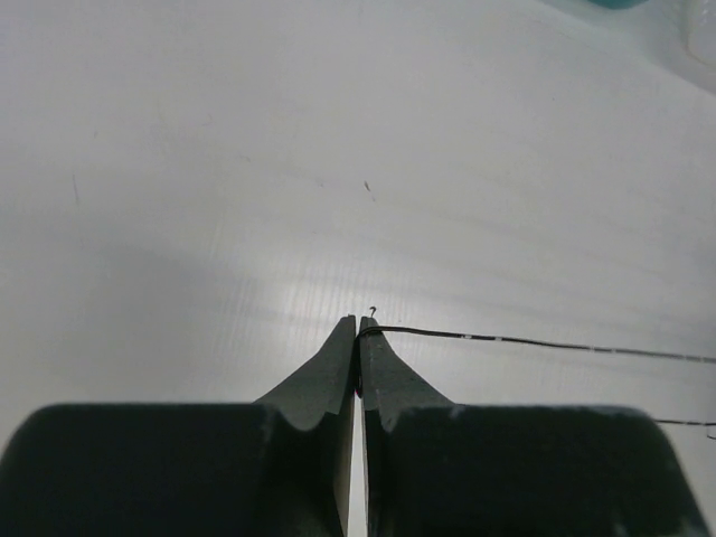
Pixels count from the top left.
Ranking the spot at pixel (35,339) and the spot at pixel (530,35) by depth, the farther comes out as the spot at pixel (530,35).
Of the two, the spot at pixel (640,113) and the spot at pixel (304,235), the farther is the spot at pixel (640,113).
Of the spot at pixel (632,99) and the spot at pixel (344,157), the more remote from the camera is the spot at pixel (632,99).
The spot at pixel (609,292) sits 364 millimeters from the camera.
A string stretched from the spot at pixel (344,157) to the spot at pixel (632,99) would measure 269 millimeters.
The spot at pixel (609,292) and the spot at pixel (35,339) are 426 millimeters apart.
